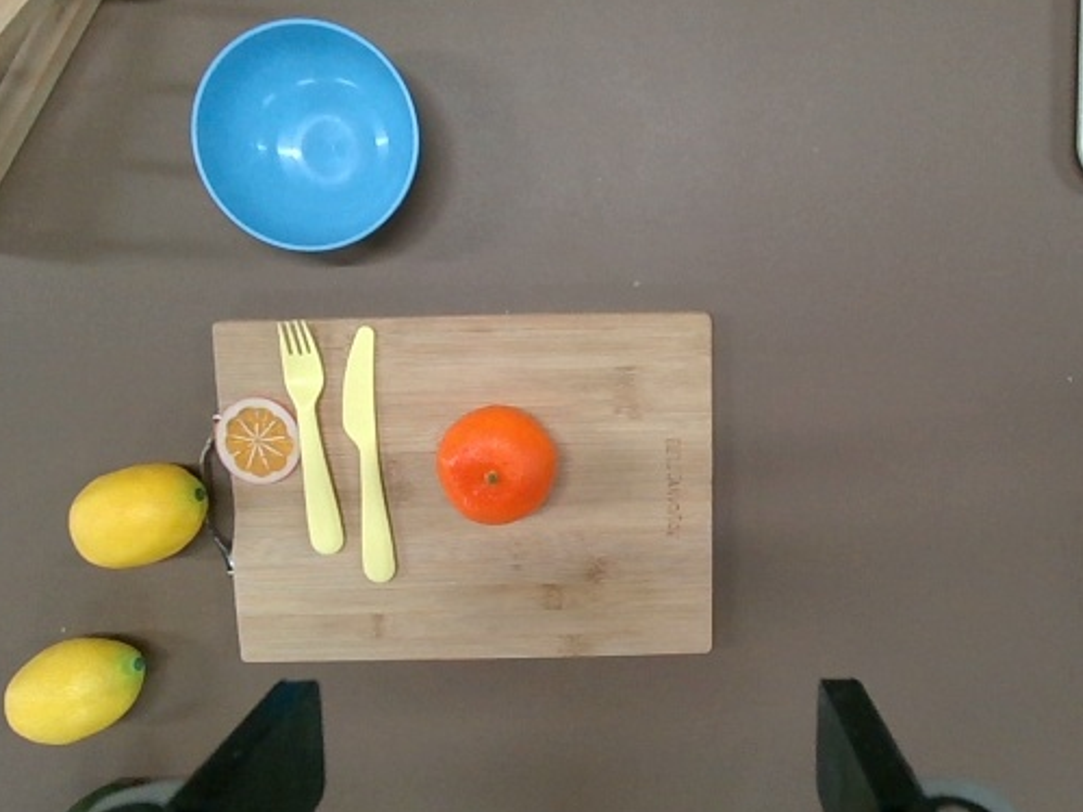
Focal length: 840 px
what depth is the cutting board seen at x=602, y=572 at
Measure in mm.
578
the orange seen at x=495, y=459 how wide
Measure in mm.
72
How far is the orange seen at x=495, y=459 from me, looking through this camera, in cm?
51.4
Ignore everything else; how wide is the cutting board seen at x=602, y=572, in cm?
32.3
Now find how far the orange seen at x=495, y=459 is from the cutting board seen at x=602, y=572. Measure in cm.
12.3
